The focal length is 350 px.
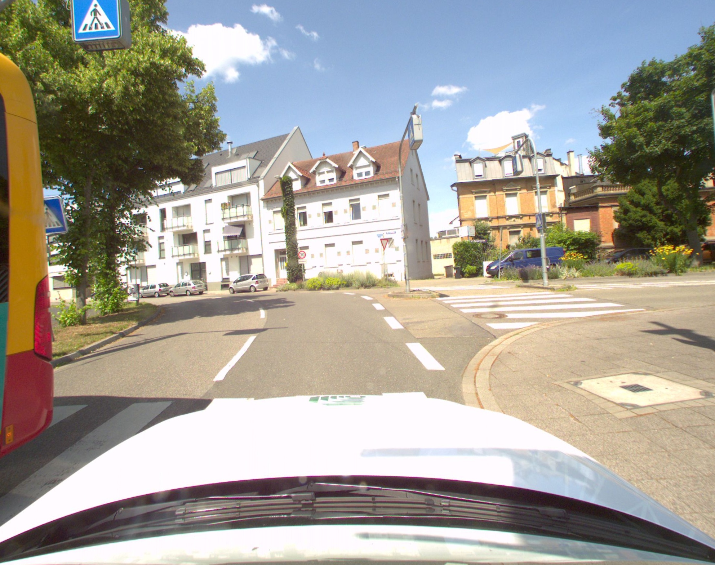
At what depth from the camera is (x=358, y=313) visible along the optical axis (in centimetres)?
1011

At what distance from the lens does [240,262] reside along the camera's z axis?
3421 cm

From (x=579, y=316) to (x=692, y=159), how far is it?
15.6 metres

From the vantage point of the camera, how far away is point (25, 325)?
90.3 inches

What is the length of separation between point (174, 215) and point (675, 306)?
40.5 metres

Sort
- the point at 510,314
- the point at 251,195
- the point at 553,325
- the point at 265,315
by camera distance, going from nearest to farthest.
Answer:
the point at 553,325, the point at 510,314, the point at 265,315, the point at 251,195

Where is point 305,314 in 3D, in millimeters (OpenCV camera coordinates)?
(-1569, 930, 10310)

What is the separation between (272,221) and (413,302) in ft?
77.9

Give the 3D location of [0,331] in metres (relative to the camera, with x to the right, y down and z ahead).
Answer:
(-2.35, 0.32, 2.15)

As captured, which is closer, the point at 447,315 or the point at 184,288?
the point at 447,315

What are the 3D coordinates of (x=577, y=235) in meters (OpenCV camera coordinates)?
(15.84, -3.41, 26.47)

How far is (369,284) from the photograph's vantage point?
22044 mm

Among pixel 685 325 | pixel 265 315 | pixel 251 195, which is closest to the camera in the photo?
pixel 685 325

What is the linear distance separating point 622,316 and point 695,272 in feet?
45.8

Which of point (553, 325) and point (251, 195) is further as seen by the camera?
point (251, 195)

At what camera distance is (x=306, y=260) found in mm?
25604

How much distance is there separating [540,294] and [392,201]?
720 inches

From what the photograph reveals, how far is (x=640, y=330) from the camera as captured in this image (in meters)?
6.12

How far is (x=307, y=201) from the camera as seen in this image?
102 ft

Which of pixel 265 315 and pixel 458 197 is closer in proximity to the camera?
pixel 265 315

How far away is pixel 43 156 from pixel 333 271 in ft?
72.8

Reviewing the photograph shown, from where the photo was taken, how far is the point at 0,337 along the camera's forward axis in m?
2.14

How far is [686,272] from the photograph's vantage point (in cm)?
1784
